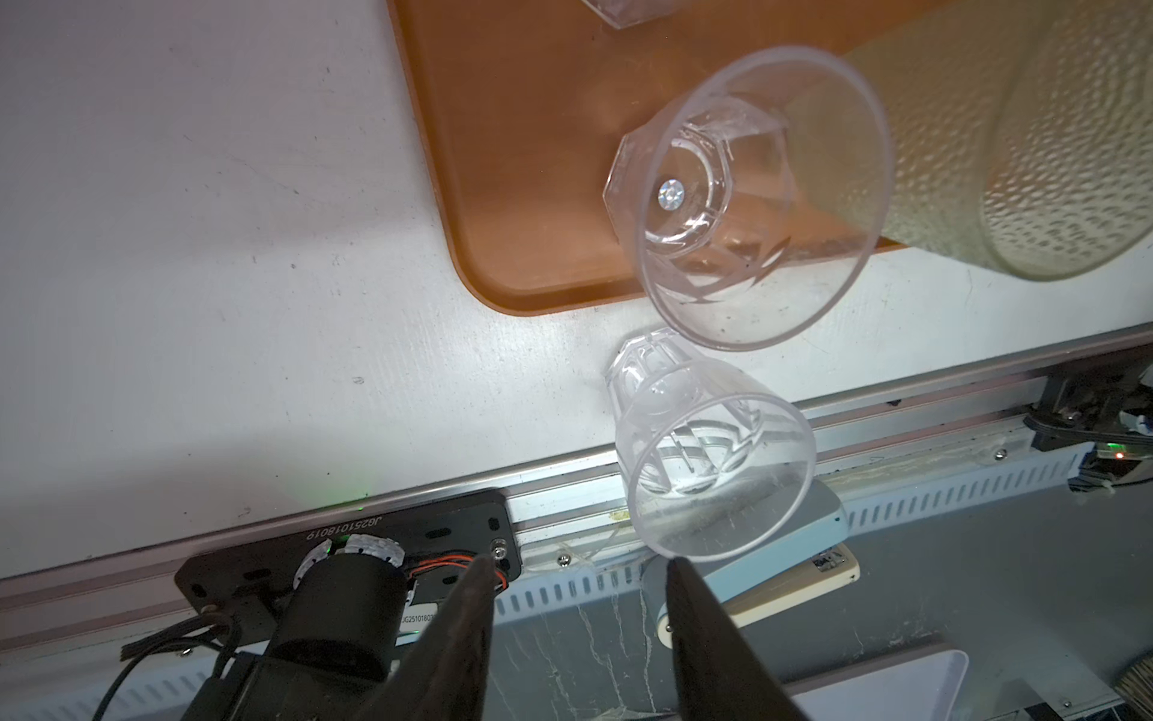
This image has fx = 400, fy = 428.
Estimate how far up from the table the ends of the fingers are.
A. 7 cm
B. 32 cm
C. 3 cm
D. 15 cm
D
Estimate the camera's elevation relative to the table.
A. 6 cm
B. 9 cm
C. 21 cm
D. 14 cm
C
